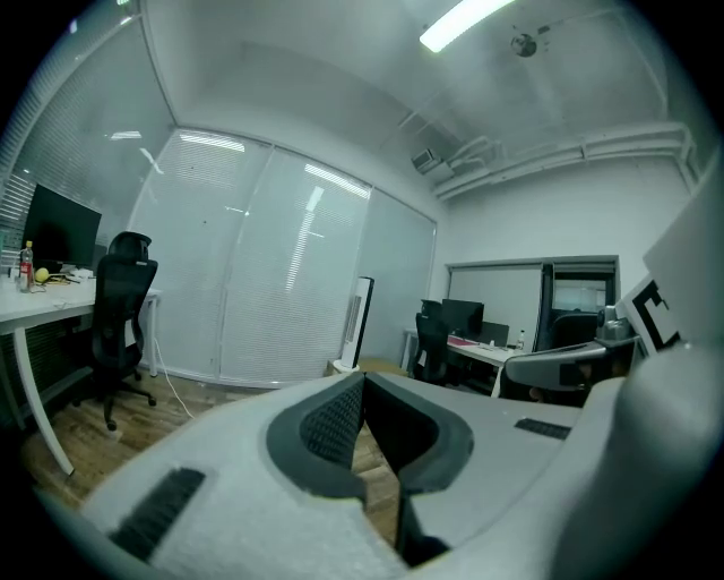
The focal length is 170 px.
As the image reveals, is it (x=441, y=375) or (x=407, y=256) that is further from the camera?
(x=407, y=256)

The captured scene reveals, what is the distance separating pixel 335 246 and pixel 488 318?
6.874 ft

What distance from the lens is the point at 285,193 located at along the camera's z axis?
4.768ft

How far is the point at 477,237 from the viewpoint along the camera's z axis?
6.889 feet

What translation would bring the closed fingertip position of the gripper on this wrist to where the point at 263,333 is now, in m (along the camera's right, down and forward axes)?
(-0.905, 0.361, 1.286)

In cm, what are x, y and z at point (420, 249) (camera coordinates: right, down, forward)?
(82.3, -54.1, 230.6)

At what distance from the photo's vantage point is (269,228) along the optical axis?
140.9 cm

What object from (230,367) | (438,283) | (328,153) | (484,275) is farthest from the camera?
(438,283)

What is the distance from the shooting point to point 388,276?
6.734 ft

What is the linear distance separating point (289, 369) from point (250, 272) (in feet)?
3.251

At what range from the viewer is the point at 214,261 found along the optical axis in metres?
1.186

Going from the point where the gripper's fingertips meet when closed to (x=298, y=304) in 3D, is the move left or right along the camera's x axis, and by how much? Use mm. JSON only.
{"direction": "left", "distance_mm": 611}

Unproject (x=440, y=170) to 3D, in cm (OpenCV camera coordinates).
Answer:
(117.6, -176.0, 212.3)

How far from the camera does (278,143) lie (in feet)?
4.404

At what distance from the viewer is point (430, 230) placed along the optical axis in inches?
94.94

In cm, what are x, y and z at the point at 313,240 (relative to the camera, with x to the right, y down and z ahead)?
(-47.1, -46.5, 160.8)

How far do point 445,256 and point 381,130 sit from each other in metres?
2.127

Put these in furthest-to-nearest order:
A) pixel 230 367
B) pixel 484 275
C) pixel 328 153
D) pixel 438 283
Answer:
1. pixel 438 283
2. pixel 484 275
3. pixel 328 153
4. pixel 230 367

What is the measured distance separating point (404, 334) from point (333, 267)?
129.8cm

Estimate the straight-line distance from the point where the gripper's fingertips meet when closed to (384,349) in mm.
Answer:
2091

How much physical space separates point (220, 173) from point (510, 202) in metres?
3.341

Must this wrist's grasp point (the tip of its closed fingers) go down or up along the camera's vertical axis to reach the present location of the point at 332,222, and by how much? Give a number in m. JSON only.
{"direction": "up", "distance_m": 0.732}

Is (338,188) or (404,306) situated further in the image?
(404,306)

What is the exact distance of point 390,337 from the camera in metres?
2.103

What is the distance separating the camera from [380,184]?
1.958 m

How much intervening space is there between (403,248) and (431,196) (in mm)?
1119

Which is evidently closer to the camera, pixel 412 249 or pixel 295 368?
pixel 295 368
